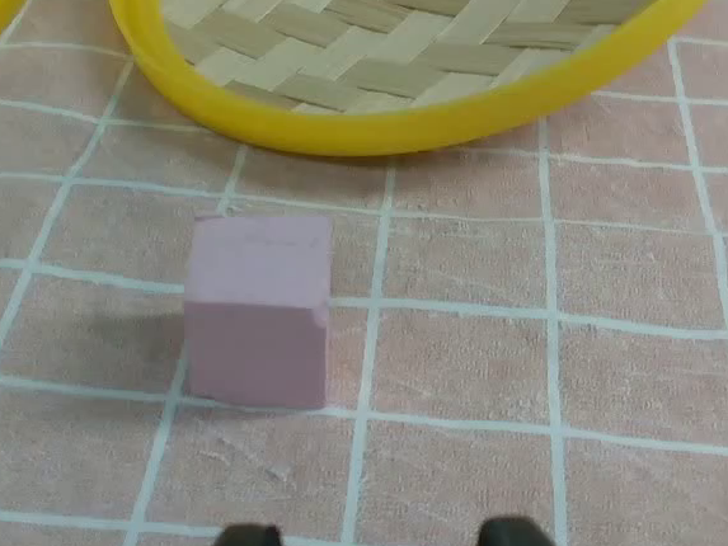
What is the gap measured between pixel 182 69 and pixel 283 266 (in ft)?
0.45

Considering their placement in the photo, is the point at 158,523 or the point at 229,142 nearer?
the point at 158,523

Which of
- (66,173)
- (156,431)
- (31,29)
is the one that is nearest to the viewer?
(156,431)

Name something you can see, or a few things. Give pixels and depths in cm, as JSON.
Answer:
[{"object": "small pink cube", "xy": [258, 314], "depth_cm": 26.5}]

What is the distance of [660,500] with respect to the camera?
10.58 inches

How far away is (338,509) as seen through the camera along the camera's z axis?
263mm

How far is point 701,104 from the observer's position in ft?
1.30

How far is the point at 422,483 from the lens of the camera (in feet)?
0.89

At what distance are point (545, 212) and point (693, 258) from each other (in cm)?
4.5

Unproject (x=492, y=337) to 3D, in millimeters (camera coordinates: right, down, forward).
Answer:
(34, 17, 308)

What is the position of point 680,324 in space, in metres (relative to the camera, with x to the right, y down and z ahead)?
(0.085, 0.014, 0.314)

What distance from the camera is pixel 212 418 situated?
0.28 metres

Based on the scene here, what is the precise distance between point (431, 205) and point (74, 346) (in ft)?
0.38

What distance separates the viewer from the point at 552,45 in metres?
0.36

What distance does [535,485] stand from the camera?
271 millimetres

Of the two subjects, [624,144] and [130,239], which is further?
[624,144]

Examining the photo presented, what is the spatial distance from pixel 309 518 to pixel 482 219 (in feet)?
0.40

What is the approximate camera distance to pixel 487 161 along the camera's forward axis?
0.37 metres
